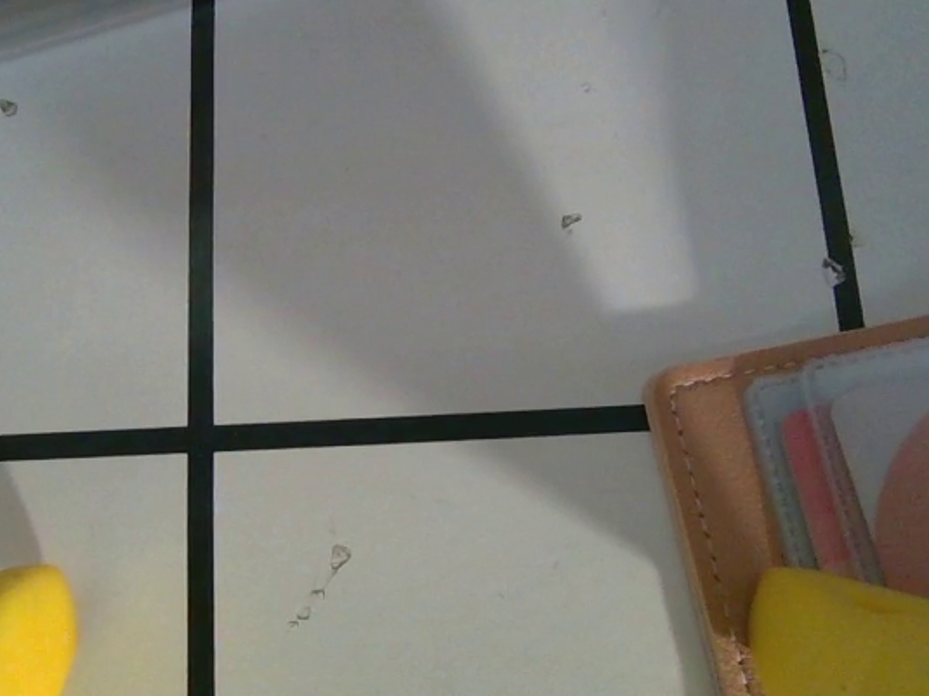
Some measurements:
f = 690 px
Operator: How much should the hand move up or down, in its own frame, to line up with the card holder at x=735, y=526, in cm?
Robot: Up: 0.7 cm.
Operator: Which way, and how far, should the hand shift sideways to be centered on the card holder at x=735, y=526, in cm?
Robot: Right: 4.6 cm.
